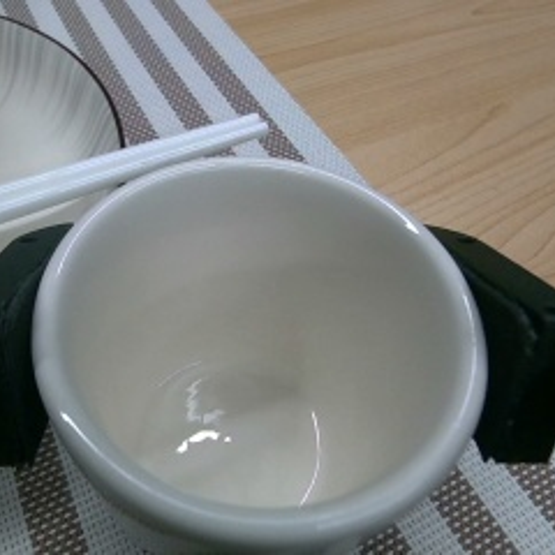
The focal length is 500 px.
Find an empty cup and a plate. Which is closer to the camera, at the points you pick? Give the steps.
Empty cup: pixel (264, 267), depth ≈ 10.7 cm
Plate: pixel (33, 128), depth ≈ 17.7 cm
Compare the depths: 10.7 < 17.7
Answer: empty cup
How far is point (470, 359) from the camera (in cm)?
7.7
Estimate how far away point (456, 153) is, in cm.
19.4
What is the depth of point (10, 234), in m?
0.156
